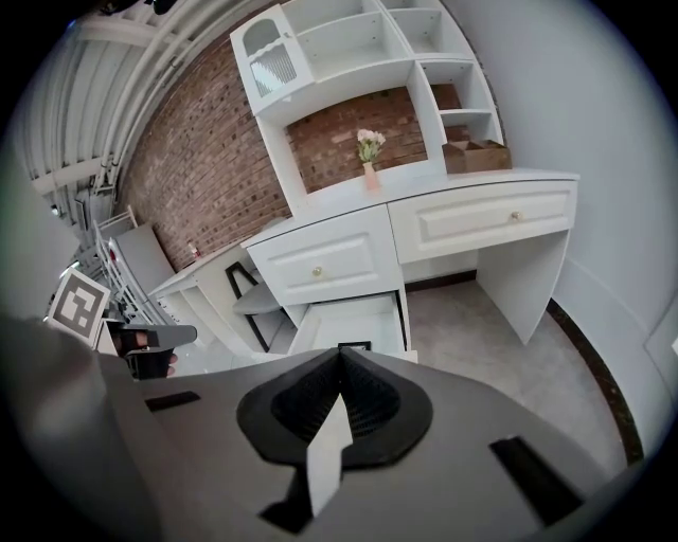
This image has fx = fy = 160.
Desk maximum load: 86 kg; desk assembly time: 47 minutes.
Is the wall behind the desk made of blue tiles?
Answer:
No, the wall behind the desk is reddish-brown brick.
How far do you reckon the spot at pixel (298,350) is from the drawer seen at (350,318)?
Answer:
23.6 centimetres.
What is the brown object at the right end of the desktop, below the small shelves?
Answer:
An open cardboard box
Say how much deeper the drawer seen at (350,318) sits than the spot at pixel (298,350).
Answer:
14.2 centimetres.
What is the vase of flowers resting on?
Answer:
The vase of flowers is resting on top of the white desk.
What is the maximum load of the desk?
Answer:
86 kg
